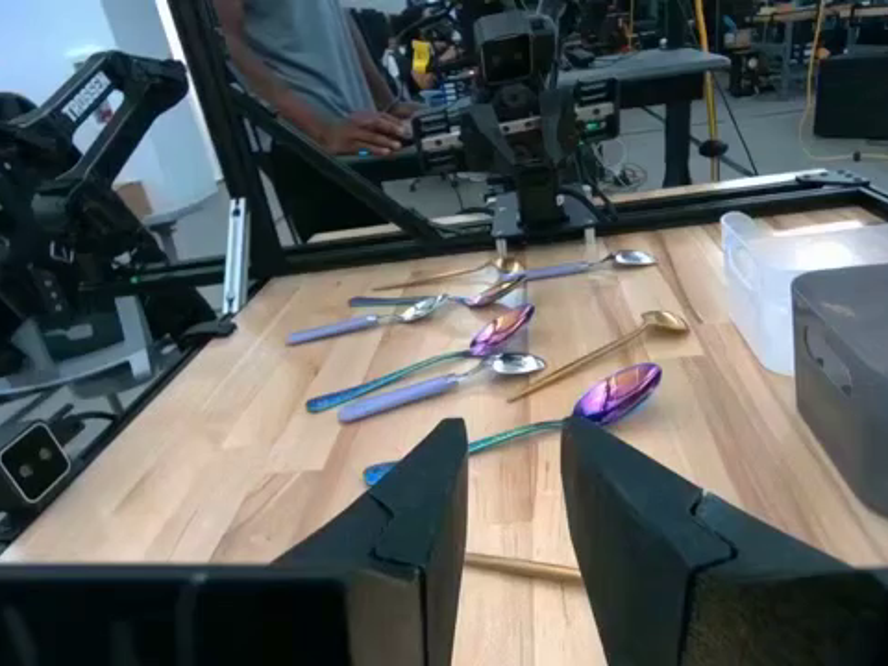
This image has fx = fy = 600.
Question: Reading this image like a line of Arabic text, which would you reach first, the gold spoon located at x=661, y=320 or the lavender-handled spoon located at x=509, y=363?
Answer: the gold spoon

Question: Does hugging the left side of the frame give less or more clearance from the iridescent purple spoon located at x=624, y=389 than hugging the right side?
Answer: more

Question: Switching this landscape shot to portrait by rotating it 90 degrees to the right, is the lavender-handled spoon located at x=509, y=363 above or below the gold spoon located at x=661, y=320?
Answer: above

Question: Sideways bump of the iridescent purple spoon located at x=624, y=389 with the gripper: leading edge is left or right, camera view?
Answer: right

